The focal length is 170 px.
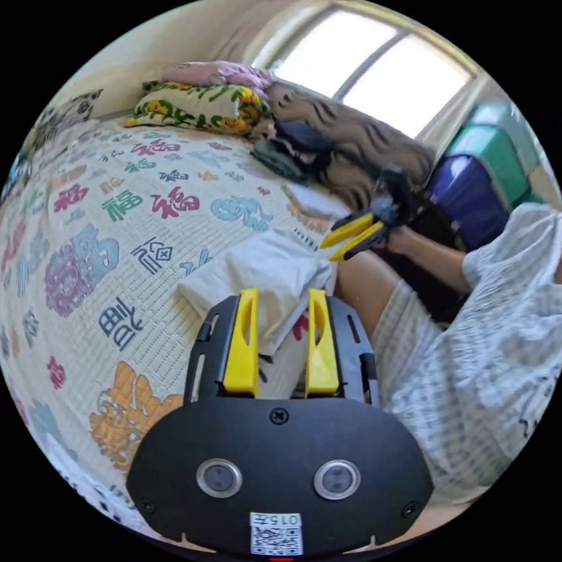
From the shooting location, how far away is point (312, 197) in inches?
33.00

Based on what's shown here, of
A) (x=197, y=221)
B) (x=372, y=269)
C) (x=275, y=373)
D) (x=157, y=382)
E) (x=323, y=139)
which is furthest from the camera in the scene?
(x=323, y=139)

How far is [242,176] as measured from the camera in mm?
668

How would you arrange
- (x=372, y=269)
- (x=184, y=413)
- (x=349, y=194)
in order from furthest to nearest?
(x=349, y=194)
(x=372, y=269)
(x=184, y=413)

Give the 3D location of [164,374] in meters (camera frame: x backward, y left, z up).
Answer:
(-0.209, 0.194, -0.153)

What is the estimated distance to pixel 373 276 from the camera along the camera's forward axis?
517 millimetres

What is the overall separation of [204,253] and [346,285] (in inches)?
18.33

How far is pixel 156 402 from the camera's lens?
6.97 inches

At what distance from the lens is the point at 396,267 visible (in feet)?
2.83

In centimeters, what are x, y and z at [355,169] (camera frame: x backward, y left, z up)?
(-97.6, -52.9, 80.9)

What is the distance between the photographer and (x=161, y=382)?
0.654 ft

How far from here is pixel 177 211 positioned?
1.280 feet

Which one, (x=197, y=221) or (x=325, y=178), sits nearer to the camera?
(x=197, y=221)

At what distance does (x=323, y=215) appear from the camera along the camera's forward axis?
0.79m

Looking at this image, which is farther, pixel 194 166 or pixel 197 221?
pixel 194 166

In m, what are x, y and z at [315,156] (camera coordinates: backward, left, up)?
(-0.812, -0.198, 0.740)

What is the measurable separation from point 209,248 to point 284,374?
33.7 centimetres

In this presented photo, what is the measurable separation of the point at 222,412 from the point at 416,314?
56.4cm

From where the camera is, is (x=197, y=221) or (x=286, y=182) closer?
(x=197, y=221)

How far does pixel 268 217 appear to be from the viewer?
56.8 cm

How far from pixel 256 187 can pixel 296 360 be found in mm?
683

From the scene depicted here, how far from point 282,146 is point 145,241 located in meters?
0.94

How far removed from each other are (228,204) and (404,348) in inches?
27.37
